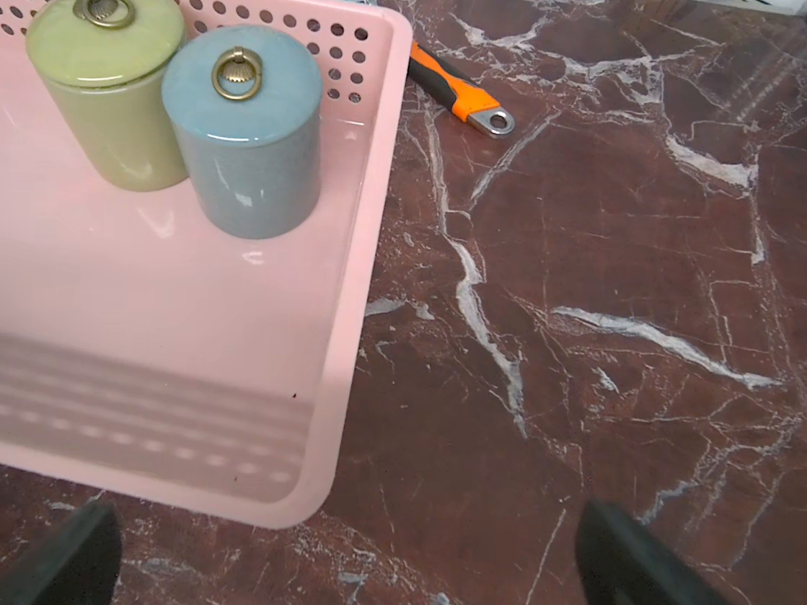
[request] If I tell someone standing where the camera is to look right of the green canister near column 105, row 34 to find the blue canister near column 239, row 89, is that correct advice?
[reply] yes
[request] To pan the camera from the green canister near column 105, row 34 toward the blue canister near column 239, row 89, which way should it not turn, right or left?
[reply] left
